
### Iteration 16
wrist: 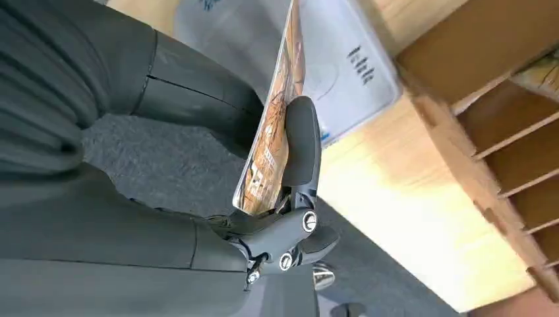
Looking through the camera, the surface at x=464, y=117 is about 6 in away.
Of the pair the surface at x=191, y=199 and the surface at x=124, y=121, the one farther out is the surface at x=191, y=199.
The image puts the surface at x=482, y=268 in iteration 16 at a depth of 15 in.
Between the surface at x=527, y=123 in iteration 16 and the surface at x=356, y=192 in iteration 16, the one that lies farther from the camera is the surface at x=356, y=192 in iteration 16.

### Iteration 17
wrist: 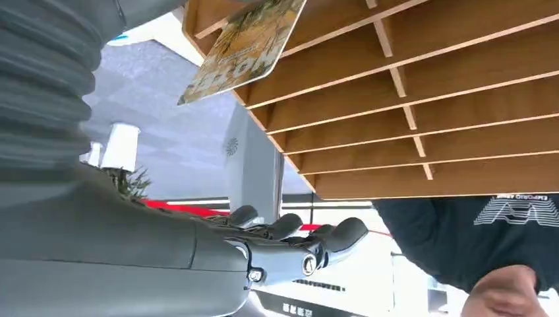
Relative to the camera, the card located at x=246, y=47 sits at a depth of 4 in.

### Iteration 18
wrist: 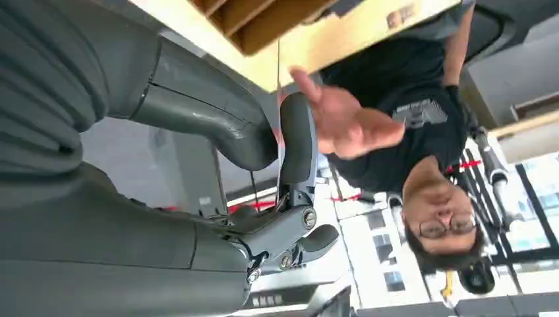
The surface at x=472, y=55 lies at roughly 38 in from the camera.
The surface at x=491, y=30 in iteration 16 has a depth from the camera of 6 in.
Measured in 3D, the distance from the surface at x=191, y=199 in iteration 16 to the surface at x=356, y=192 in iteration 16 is 50 in.
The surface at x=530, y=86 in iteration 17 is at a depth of 6 in.
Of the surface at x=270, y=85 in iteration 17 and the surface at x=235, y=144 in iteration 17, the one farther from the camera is the surface at x=235, y=144 in iteration 17.
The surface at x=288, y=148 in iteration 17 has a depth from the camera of 9 in.
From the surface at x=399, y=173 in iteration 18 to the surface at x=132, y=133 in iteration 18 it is 95 in.
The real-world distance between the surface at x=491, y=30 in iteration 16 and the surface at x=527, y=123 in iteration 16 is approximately 2 in.
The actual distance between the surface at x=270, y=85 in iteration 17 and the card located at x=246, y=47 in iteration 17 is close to 3 in.
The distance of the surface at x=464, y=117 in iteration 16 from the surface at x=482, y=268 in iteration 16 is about 13 in.
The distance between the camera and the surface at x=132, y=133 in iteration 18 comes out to 100 in.
